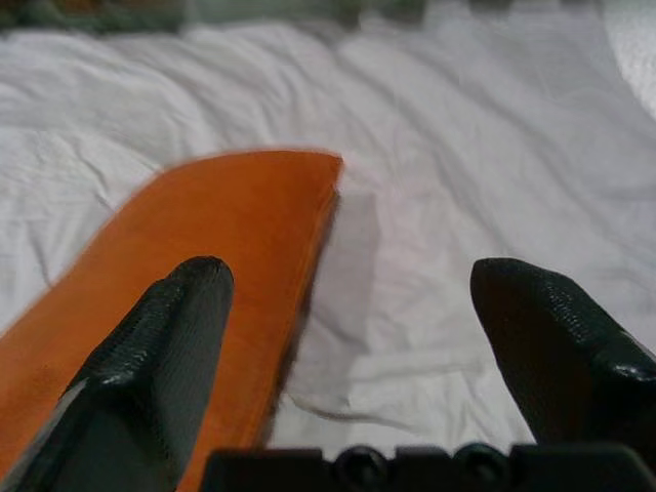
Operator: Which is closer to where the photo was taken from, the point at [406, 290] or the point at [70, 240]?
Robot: The point at [406, 290].
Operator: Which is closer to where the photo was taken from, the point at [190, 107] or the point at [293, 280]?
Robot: The point at [293, 280].
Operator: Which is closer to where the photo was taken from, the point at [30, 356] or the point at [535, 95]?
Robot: The point at [30, 356].
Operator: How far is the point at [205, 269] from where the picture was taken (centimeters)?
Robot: 9.1 centimetres.
